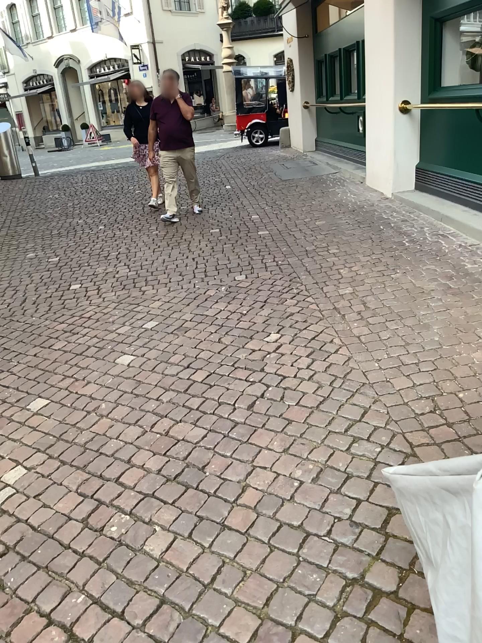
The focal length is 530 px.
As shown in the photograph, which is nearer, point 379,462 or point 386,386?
point 379,462

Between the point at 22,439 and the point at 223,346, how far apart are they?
1.23 m

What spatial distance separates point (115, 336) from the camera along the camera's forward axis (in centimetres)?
369

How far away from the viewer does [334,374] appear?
2.81 m

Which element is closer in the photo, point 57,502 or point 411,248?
point 57,502

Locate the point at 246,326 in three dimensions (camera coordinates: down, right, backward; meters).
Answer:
(0.08, 0.04, -3.51)

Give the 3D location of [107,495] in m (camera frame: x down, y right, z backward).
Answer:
(0.74, -0.54, -2.19)

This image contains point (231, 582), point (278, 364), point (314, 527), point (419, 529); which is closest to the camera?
point (419, 529)

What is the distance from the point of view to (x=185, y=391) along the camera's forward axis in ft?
9.41

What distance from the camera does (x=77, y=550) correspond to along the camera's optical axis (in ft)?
6.38

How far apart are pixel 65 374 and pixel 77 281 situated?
1867 mm

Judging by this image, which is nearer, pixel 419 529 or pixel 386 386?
pixel 419 529

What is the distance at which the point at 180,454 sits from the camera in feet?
7.80

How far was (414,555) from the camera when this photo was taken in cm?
172

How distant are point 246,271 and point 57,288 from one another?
1.75 m

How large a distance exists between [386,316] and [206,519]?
188 cm

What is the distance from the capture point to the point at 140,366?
3211 mm

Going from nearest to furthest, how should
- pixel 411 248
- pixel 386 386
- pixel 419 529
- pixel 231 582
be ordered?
pixel 419 529 < pixel 231 582 < pixel 386 386 < pixel 411 248

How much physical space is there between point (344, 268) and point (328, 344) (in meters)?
1.31

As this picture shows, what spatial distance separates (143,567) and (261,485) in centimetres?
54

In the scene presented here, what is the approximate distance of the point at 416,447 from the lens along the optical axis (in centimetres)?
217

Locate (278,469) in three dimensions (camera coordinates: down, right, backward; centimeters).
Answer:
(63, 16, -218)

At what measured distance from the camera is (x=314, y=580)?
167 centimetres
